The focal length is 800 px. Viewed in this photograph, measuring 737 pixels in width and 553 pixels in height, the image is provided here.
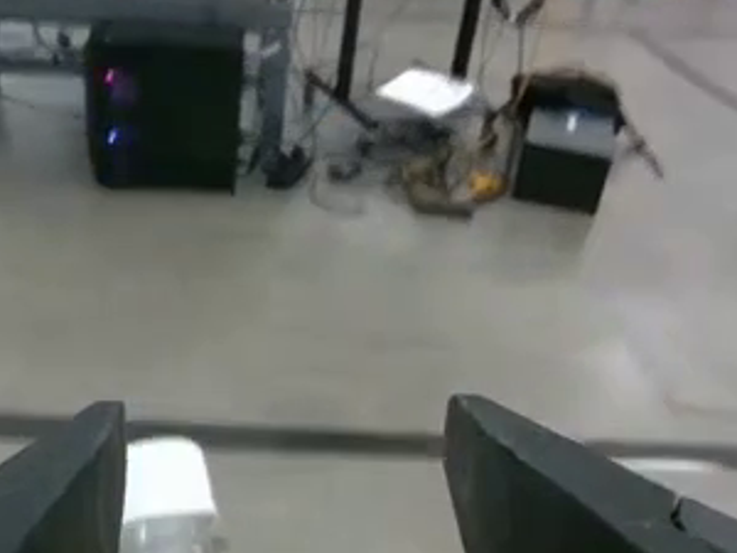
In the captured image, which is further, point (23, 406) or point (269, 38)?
point (269, 38)

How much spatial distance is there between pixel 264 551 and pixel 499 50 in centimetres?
301.2

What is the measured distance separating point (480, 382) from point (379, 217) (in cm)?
82.1

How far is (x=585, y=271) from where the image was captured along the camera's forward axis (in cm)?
250.8

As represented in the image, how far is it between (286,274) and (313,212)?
0.392m

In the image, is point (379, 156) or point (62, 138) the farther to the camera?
point (379, 156)

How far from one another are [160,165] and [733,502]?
179.7cm

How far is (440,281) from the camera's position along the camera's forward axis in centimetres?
235.1

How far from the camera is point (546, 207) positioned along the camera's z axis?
287.0 centimetres

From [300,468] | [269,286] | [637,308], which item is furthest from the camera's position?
[637,308]

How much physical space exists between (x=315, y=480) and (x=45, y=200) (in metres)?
1.374

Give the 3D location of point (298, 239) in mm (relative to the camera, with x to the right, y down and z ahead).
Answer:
(-220, -112, 2446)

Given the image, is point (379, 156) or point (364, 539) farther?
point (379, 156)

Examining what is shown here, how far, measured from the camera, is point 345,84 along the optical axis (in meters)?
3.131

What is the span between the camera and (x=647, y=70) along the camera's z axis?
4.370 m

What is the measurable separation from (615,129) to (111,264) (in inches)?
73.20

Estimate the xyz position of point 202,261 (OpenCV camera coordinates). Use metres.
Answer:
(-0.477, -0.043, 2.251)

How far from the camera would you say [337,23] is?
12.888ft

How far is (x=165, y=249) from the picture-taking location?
7.454 ft

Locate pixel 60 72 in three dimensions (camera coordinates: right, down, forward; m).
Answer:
(-1.068, -0.712, 2.661)

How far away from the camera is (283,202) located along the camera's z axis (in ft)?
8.615

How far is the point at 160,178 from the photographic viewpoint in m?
2.546

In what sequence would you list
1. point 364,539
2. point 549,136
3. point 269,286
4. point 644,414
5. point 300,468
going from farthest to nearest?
1. point 549,136
2. point 269,286
3. point 644,414
4. point 300,468
5. point 364,539
